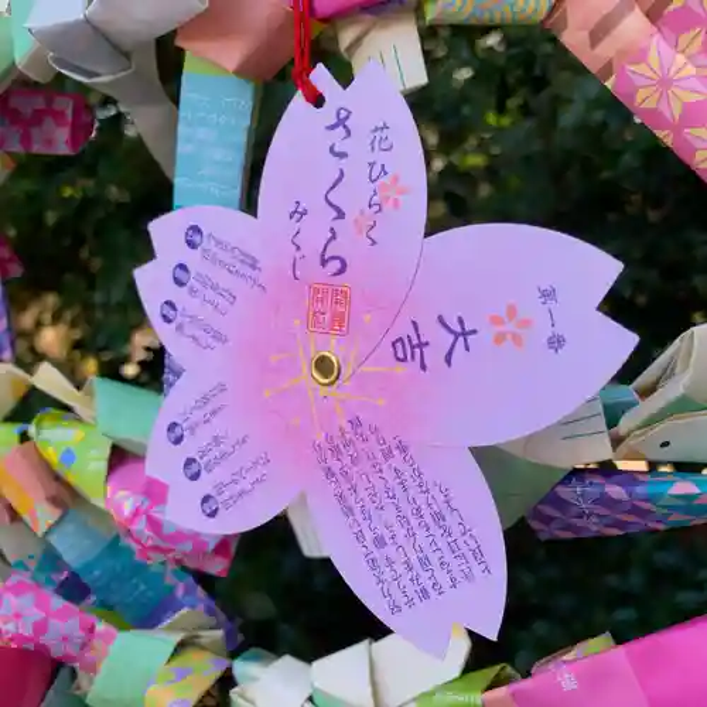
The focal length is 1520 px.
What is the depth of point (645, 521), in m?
0.33
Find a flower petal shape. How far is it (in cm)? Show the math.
Position in the image: (347, 207)
Edges: (358, 362), (361, 71)
Span in pixels = sqrt((361 - 358)^2 + (362 - 71)^2) = 291 px
Real span ≈ 5.9 cm
Distance from the camera = focal length * real span / span in pixels = 1520 * 5.9 / 291 = 30.8 cm
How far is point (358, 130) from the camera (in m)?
0.30
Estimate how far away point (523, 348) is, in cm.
29.1
